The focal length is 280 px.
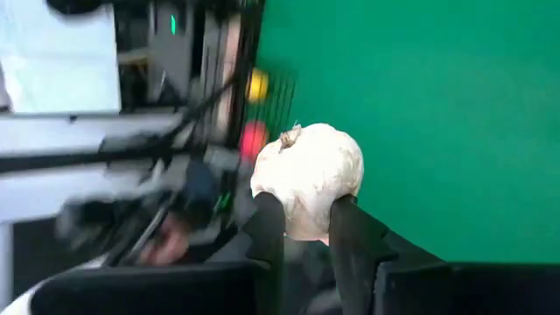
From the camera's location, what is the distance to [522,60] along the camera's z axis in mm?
284

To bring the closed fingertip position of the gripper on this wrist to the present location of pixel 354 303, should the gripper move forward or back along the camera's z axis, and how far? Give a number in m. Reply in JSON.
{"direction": "back", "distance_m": 0.035}

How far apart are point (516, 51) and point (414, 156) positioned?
160 mm

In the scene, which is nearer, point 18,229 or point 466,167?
point 466,167

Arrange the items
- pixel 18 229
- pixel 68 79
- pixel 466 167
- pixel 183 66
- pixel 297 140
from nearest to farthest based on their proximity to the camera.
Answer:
pixel 297 140
pixel 466 167
pixel 183 66
pixel 18 229
pixel 68 79

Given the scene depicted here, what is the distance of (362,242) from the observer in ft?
0.23

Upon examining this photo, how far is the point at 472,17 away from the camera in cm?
31.4

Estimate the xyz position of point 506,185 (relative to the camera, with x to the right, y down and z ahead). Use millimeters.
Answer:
(240, 29, 306)

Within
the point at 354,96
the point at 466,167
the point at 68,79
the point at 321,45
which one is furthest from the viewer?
the point at 68,79

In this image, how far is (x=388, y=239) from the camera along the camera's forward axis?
0.07 meters

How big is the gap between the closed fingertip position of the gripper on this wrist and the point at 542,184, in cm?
30.0

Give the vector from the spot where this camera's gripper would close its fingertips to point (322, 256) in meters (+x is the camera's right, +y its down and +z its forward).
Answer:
(0.058, 0.165, 0.420)

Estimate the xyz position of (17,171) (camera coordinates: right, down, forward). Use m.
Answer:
(-0.535, 0.027, 0.561)

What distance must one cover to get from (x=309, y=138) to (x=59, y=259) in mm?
2758

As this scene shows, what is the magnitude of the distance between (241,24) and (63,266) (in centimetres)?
240.1

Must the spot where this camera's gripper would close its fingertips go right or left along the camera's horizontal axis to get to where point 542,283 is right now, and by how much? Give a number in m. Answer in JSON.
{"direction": "right", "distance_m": 0.022}

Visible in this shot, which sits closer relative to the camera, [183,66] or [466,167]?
[466,167]

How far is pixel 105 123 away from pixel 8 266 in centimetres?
149.8

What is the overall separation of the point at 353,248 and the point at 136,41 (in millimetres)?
3135

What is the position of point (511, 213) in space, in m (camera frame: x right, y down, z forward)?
(0.245, 0.059, 0.305)

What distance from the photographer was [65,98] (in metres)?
2.73

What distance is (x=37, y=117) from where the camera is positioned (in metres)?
2.72

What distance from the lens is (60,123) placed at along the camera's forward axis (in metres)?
2.80

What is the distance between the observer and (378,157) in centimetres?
44.0

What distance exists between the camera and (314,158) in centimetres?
10.4

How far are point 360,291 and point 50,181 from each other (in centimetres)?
343.4

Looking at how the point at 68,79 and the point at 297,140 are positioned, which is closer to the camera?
the point at 297,140
